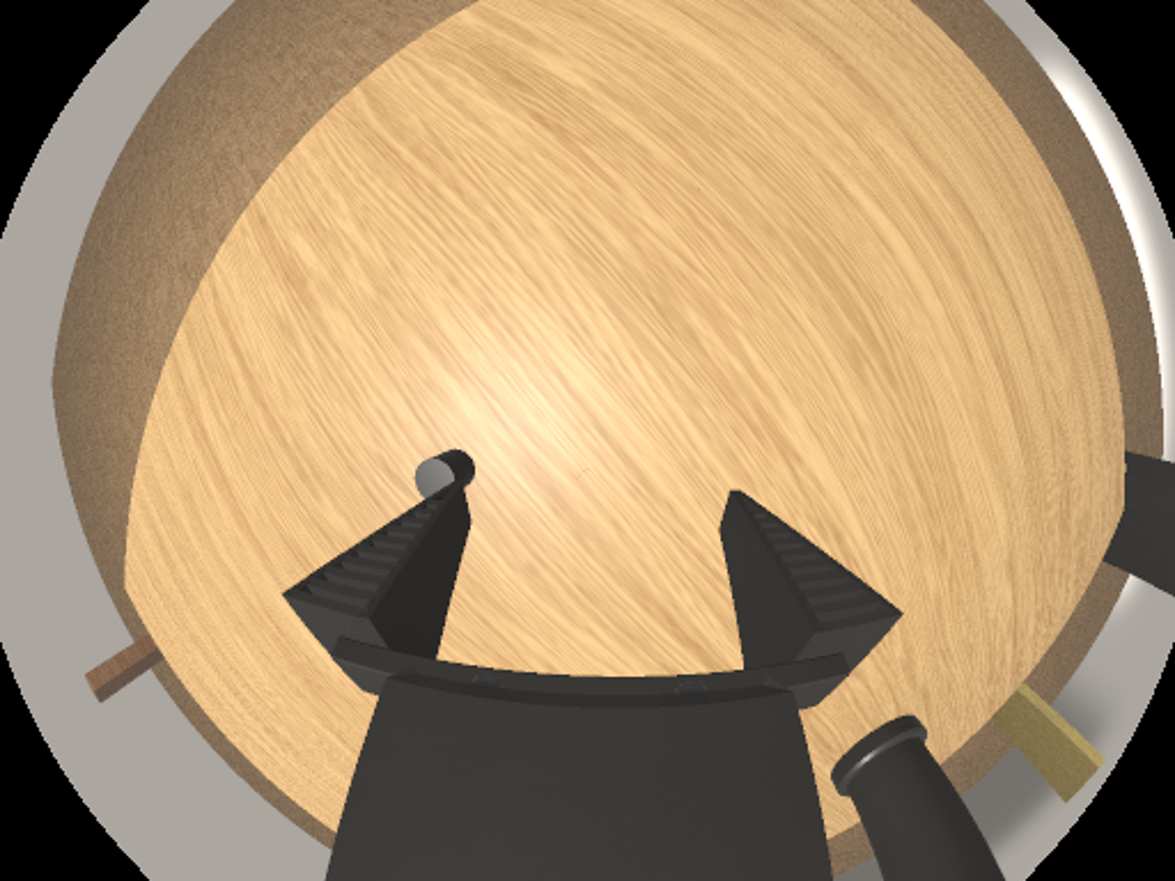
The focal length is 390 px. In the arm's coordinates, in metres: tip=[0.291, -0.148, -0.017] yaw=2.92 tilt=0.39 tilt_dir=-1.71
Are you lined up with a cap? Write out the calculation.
Cap: at (444, 471)
Going straight down, the gripper lands at: (600, 473)
Gap right in the image ≈ -0.060 m
Gap up in the image ≈ 0.003 m
Image right, in the arm's axes = (cos(yaw), sin(yaw)) = (cos(2.92), sin(2.92)) = (-0.976, 0.220)
Image up, in the arm's axes = (-sin(yaw), cos(yaw)) = (-0.220, -0.976)
Move = gap right × image right + gap up × image up = -0.060 × (-0.976, 0.220) + 0.003 × (-0.220, -0.976) = (0.058, -0.016) m
Goal = tip + move = (0.291, -0.148) + (0.058, -0.016) = (0.349, -0.164) m
Length of the move = √(0.058² + (-0.016)²) = 0.060 m
Lined up (within 0.02 m)? 0.060 ≥ 0.02, so no
